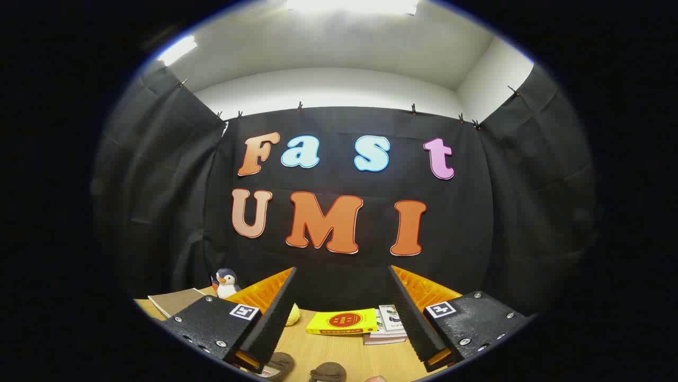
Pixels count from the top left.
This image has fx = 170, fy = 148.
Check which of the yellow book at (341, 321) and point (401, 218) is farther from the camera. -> point (401, 218)
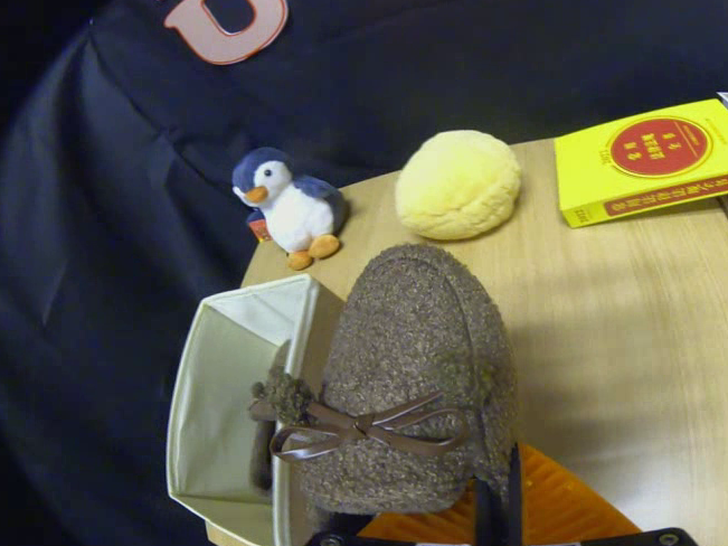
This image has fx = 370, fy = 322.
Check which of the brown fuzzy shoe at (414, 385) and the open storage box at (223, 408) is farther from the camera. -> the open storage box
